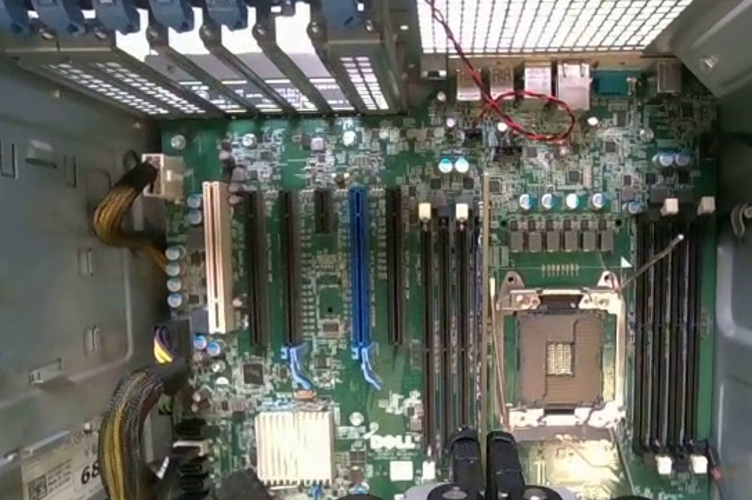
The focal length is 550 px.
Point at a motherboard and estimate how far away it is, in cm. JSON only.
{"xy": [389, 283], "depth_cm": 31.7}
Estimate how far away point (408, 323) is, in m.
0.321
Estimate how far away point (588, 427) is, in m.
0.318
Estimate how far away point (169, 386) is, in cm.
26.0
